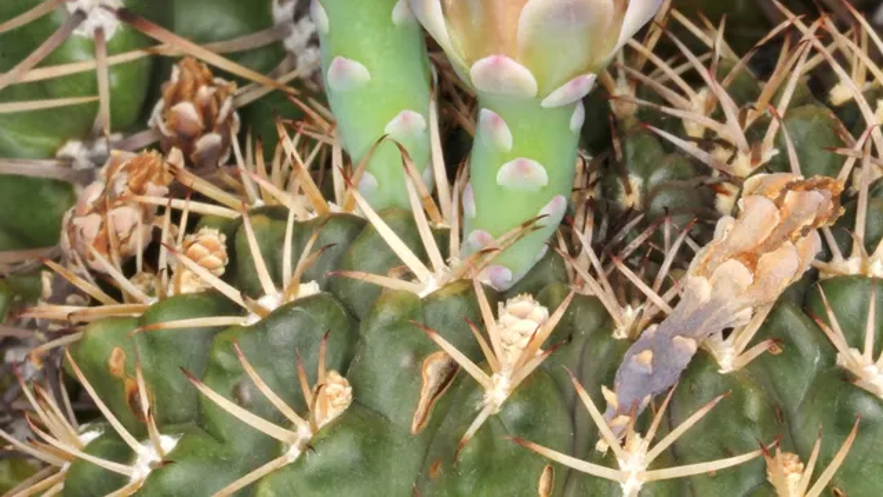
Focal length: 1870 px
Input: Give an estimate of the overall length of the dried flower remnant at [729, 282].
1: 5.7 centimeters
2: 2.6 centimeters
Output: 2: 2.6 centimeters
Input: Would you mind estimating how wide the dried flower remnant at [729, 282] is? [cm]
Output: 0.7 centimeters.
